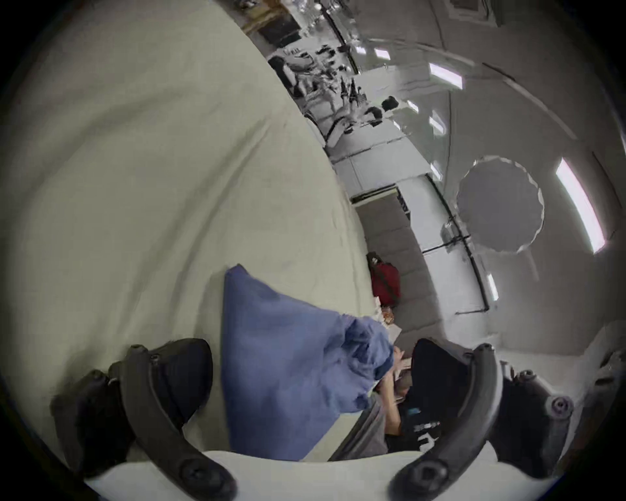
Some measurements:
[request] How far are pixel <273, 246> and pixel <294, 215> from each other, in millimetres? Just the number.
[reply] 91
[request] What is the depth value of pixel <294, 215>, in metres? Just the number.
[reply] 0.256
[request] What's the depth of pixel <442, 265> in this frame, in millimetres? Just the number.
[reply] 5574
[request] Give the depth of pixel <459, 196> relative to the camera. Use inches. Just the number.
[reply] 48.8
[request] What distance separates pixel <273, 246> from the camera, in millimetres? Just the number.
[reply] 179
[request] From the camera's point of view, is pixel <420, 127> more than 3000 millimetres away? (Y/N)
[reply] Y
